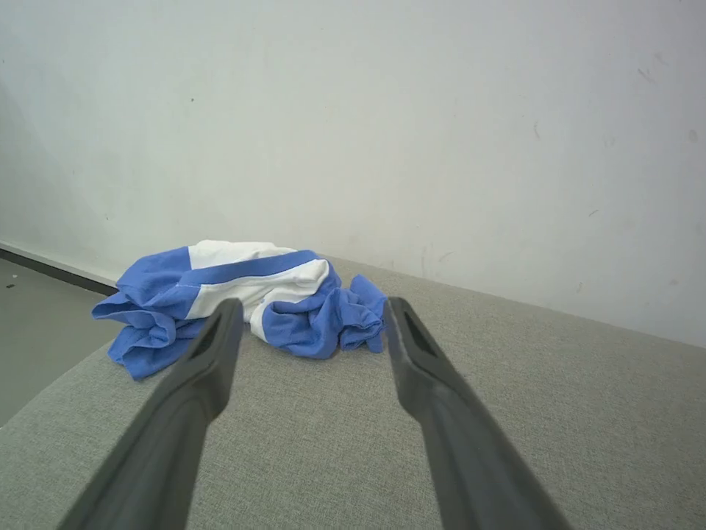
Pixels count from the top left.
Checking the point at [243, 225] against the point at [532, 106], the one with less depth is the point at [532, 106].
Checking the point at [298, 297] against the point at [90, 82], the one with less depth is the point at [298, 297].
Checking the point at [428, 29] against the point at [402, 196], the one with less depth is the point at [428, 29].
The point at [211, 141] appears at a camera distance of 75 cm.
